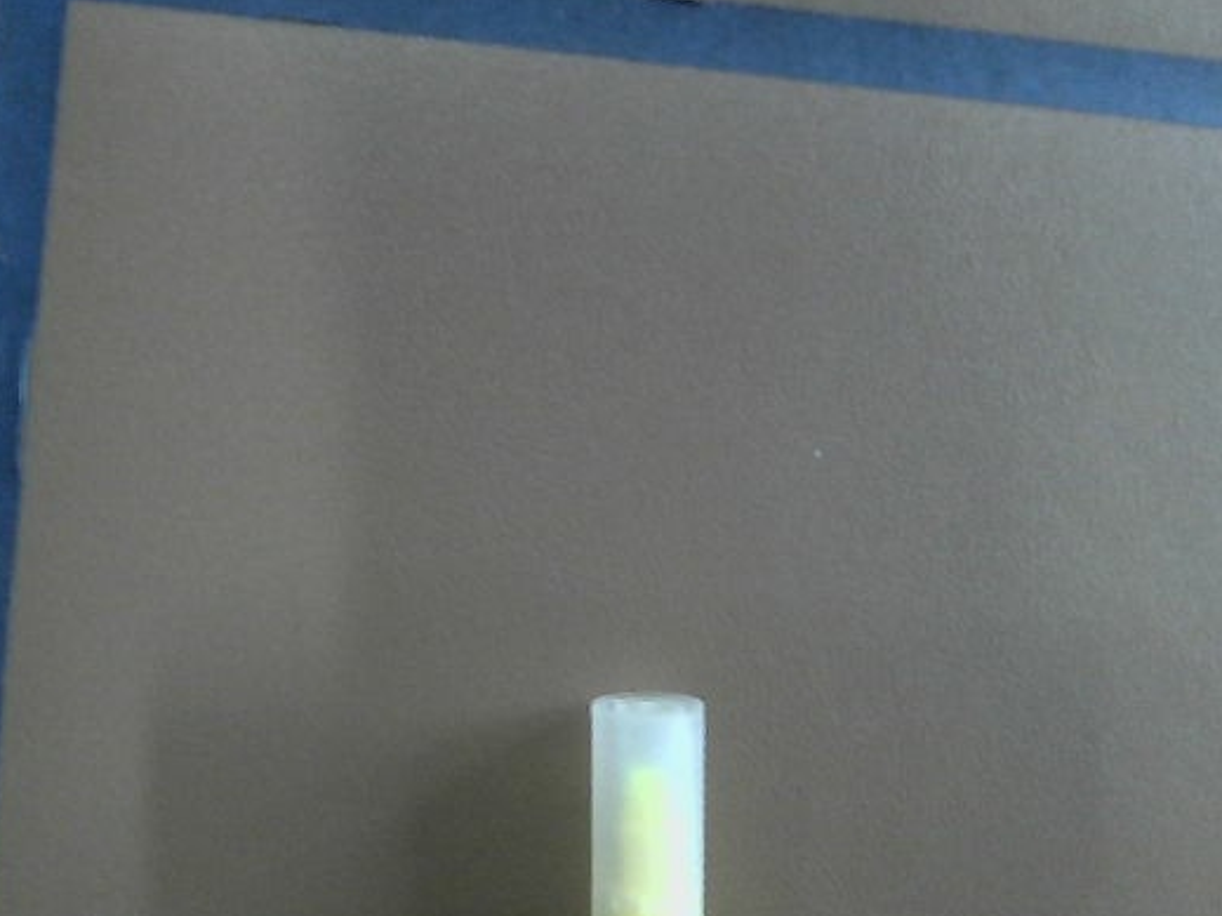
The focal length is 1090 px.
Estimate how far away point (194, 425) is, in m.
0.15
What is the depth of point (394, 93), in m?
0.15
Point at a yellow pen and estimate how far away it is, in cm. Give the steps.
Position in the image: (646, 733)
Opposite edges: (594, 868), (702, 868)
Span in the image = 702 - 594 = 108 px
True span ≈ 1.4 cm
Depth = focal length × true span / span in the image = 1090 × 1.4 / 108 = 14.1 cm
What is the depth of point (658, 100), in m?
0.16
